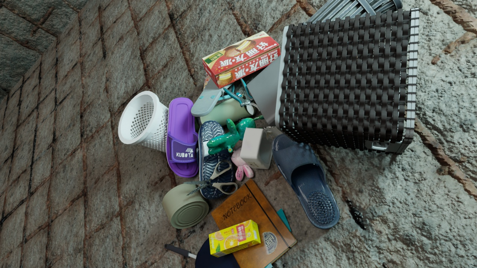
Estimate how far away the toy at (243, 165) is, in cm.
103.2
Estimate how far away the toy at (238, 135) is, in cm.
100.8
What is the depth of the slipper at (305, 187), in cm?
83.2
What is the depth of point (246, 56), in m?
1.093
